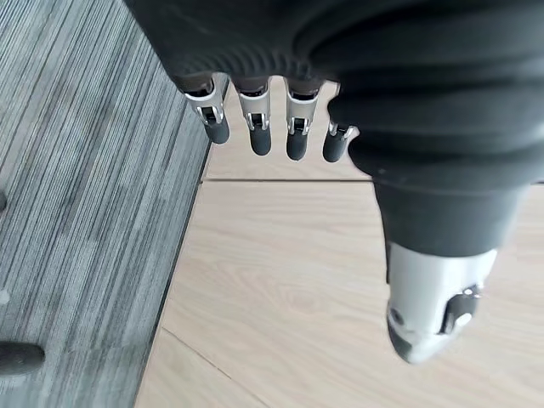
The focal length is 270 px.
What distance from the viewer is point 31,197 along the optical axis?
0.525 metres

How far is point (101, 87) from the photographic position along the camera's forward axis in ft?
1.973

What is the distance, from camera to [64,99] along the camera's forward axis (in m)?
0.551

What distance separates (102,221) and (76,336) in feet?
0.876

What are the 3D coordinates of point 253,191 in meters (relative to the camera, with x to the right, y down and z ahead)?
(-0.056, -0.064, 0.627)

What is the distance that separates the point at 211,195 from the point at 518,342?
2.161 ft

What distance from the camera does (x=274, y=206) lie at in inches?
22.61

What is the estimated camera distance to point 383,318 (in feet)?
1.292

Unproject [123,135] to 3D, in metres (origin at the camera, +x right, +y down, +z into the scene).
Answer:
(-0.370, -0.201, 0.647)

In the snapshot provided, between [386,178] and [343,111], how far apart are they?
0.064ft

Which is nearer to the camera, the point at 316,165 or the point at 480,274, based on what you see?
the point at 480,274

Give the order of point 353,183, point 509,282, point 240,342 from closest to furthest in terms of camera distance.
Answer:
point 509,282 < point 353,183 < point 240,342

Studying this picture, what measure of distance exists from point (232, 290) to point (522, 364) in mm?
479

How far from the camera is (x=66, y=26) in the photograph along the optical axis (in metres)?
0.544

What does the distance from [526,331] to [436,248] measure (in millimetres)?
363

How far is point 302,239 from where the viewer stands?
511 mm

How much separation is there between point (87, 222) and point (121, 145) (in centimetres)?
19.6

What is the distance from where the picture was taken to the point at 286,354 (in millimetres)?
478

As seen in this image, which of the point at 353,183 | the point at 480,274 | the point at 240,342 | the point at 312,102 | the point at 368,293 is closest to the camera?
the point at 480,274

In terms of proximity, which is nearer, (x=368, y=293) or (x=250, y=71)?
(x=250, y=71)

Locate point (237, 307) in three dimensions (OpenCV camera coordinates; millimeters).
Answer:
(-85, 190, 572)

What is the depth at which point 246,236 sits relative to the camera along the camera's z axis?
60.5 centimetres

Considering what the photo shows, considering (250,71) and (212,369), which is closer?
(250,71)
